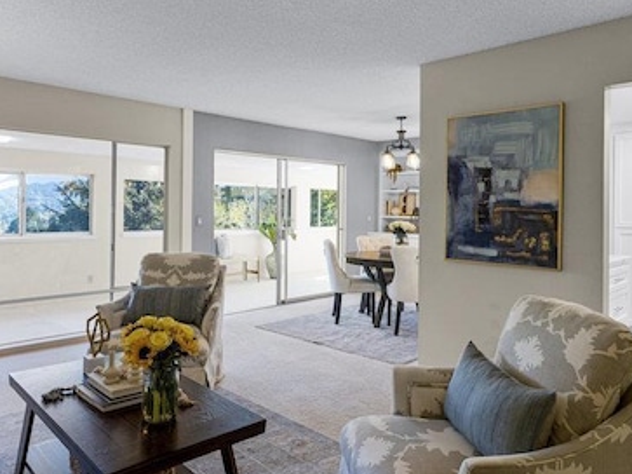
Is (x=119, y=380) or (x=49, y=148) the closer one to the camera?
(x=119, y=380)

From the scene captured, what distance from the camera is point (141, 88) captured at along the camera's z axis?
15.4 feet

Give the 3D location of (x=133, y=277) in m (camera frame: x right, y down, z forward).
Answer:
(-2.00, 0.43, 5.48)

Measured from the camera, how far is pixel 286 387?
3.79 meters

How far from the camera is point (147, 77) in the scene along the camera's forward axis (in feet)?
14.1

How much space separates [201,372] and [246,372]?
840 mm

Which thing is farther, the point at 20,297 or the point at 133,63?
the point at 20,297

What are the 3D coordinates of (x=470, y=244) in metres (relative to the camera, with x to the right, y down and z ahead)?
(1.13, 0.05, 3.71)

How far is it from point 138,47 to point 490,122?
8.44 feet

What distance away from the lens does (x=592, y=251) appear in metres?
3.18

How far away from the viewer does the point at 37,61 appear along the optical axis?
12.6 ft

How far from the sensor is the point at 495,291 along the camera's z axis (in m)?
3.62

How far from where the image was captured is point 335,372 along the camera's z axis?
416 centimetres

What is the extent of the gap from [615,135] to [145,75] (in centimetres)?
491

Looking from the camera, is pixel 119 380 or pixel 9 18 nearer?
pixel 119 380

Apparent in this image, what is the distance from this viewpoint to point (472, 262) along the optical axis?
371 centimetres

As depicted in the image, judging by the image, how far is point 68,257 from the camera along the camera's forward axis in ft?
16.6

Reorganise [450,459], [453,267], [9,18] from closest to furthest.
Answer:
[450,459] → [9,18] → [453,267]

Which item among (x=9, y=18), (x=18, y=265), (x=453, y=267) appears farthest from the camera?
(x=18, y=265)

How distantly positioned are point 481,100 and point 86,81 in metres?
3.41

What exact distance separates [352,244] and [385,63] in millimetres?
4521

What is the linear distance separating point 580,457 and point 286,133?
19.4 ft

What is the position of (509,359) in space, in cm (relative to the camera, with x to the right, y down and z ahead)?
(76, 48, 204)
